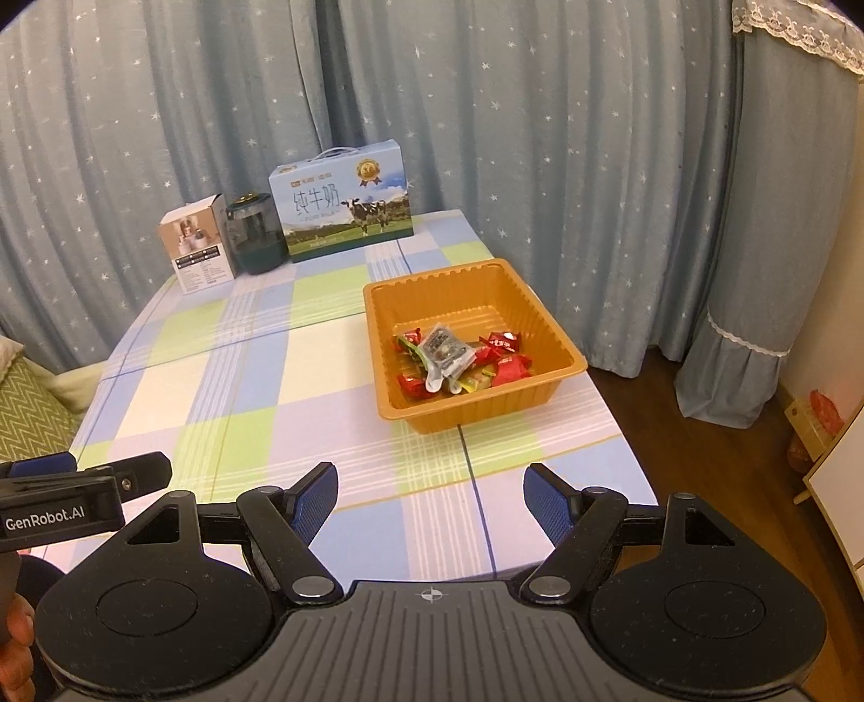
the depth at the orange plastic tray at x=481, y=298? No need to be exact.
60 centimeters
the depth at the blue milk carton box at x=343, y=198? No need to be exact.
76 centimeters
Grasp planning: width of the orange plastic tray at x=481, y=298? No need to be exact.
21 centimeters
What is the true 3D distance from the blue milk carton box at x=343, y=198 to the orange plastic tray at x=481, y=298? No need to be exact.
39 centimeters
